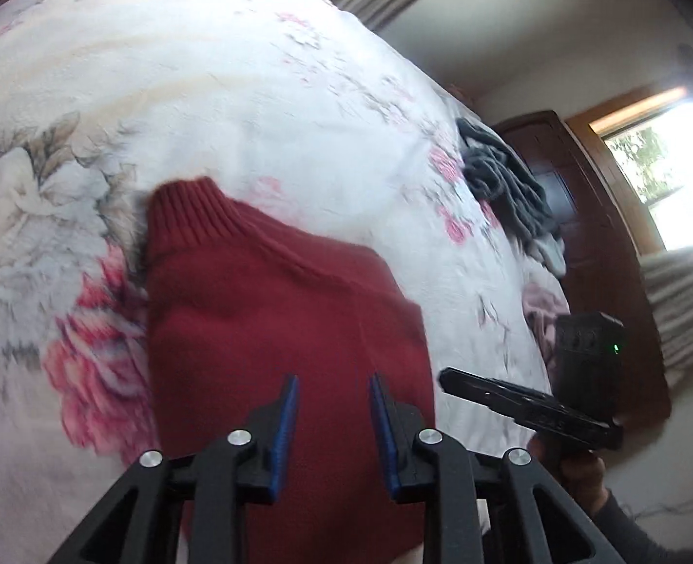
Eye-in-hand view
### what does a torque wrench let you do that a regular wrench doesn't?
it lets you tighten a bolt to a specific set torque.

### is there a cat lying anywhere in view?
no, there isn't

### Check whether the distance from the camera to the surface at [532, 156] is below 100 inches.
yep

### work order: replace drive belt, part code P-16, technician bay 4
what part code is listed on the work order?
P-16

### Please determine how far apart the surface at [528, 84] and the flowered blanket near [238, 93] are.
79.5 inches

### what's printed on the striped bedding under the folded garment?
the bedding isn't striped, it has a floral print.

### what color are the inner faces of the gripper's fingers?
they're blue.

